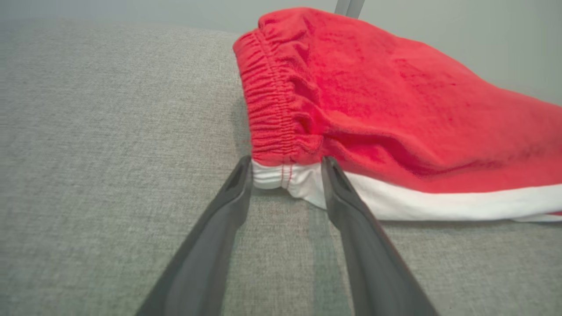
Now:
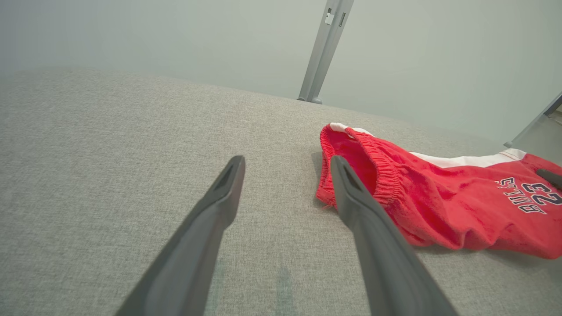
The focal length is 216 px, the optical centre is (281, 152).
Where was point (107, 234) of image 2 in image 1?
[46, 264]
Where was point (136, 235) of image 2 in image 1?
[95, 267]
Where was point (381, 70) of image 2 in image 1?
[426, 12]
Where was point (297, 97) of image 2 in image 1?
hidden
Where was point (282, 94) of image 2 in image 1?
hidden
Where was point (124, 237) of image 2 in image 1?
[74, 270]
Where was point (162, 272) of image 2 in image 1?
on the gripper
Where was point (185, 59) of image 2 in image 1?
[187, 11]
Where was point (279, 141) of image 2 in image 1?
hidden
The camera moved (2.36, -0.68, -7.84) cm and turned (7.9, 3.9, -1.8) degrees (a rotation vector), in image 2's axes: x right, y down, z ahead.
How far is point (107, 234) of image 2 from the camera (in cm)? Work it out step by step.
Same point in image 1: (46, 264)
Lens distortion: too large to triangulate
Depth ≈ 13.9 cm
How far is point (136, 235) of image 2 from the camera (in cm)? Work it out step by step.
Same point in image 1: (95, 267)
Lens distortion: too large to triangulate
Depth ≈ 14.3 cm
